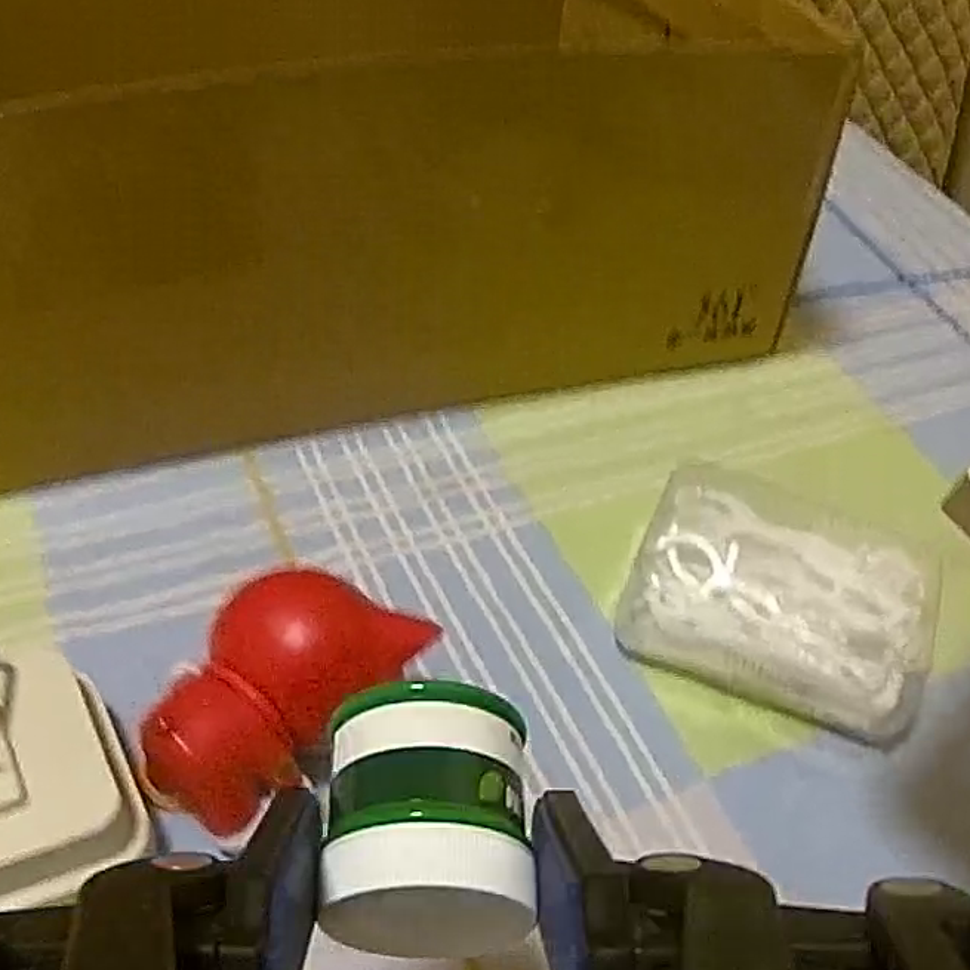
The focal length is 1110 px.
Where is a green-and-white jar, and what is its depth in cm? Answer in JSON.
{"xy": [428, 812], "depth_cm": 13.9}
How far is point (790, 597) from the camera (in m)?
0.29
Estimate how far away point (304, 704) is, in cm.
24.6
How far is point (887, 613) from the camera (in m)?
0.28
